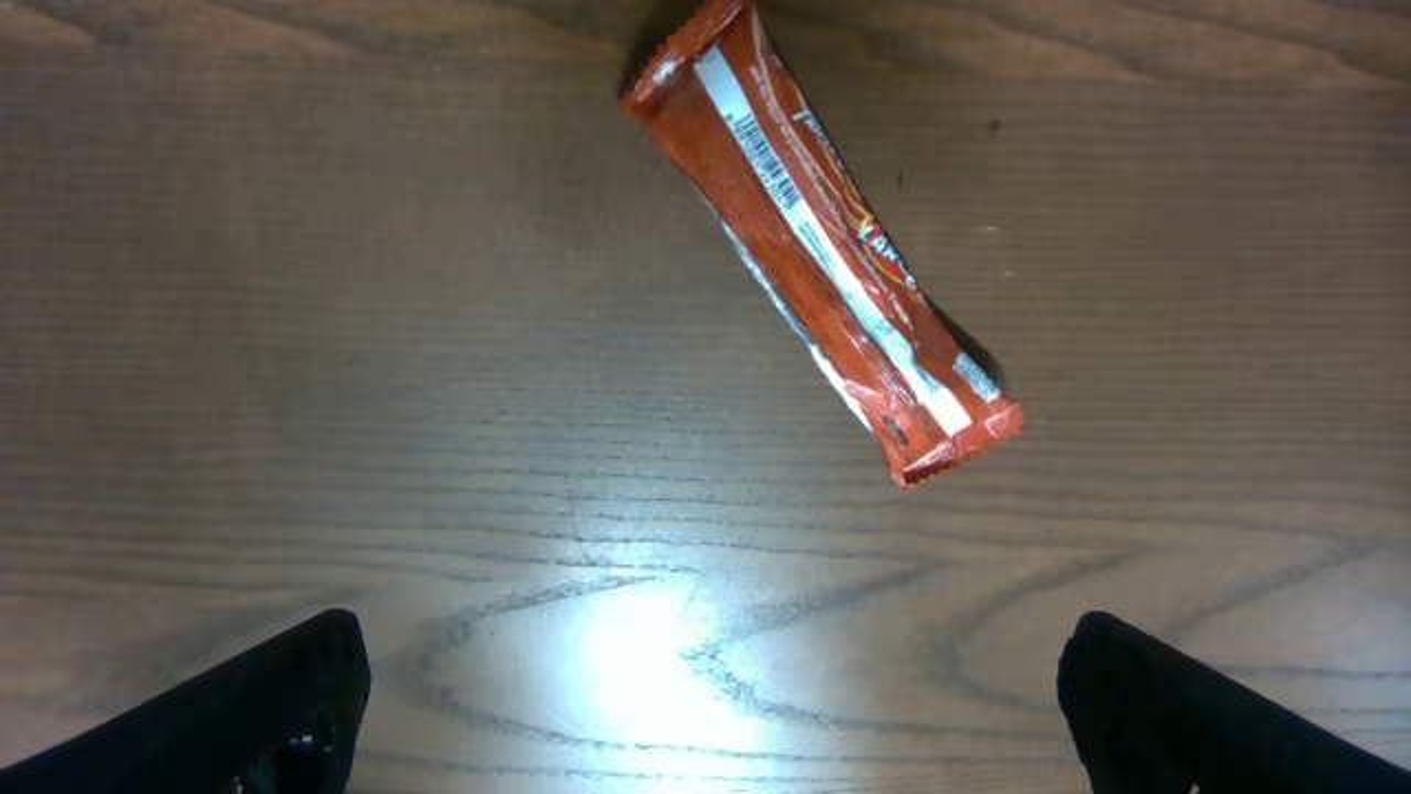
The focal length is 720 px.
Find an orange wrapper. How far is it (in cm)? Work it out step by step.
Position in the image: (713, 95)
Endpoints: (761, 283), (870, 211)
Size in the image = sqrt((870 - 761)^2 + (283 - 211)^2) = 131 px
Real size: about 4.4 cm
Depth = focal length * real size / size in the image = 720 * 4.4 / 131 = 24.2 cm
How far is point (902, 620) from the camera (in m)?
0.285
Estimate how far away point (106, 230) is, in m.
0.223
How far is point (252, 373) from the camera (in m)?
0.237
